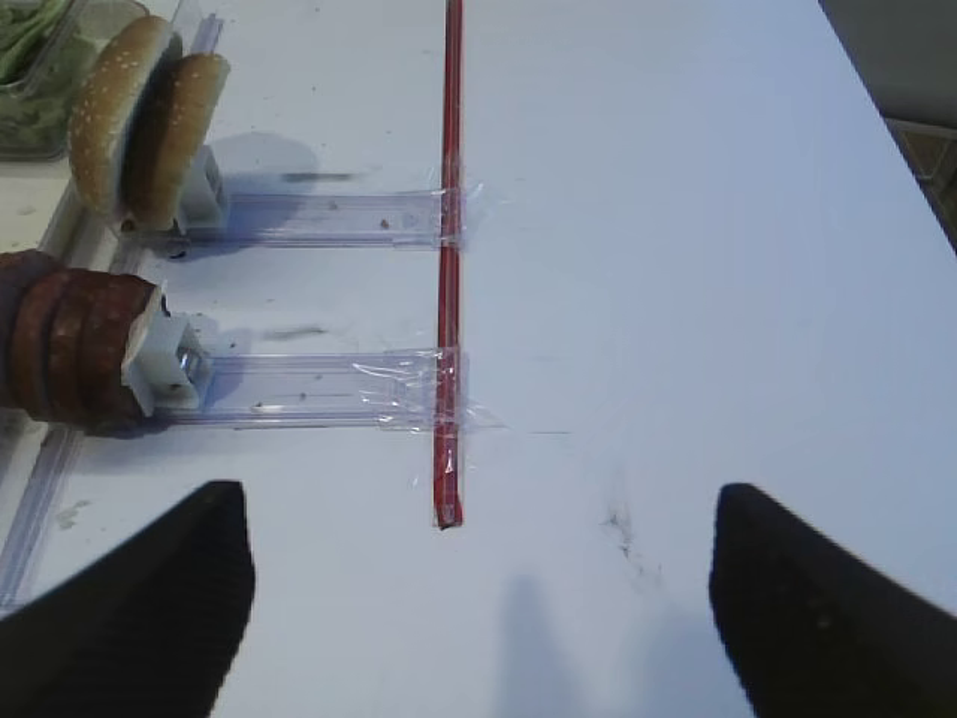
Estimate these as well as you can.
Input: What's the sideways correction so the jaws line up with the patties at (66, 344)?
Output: Left by 15.8 centimetres
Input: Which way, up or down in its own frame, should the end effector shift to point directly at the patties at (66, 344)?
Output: Down
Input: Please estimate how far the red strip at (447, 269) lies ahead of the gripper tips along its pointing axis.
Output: 27.0 centimetres
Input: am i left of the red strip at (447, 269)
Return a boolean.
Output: False
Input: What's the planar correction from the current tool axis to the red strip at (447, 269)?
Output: Left by 1.6 centimetres, then down by 3.4 centimetres
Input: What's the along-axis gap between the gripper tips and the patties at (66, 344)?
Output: 16.3 centimetres
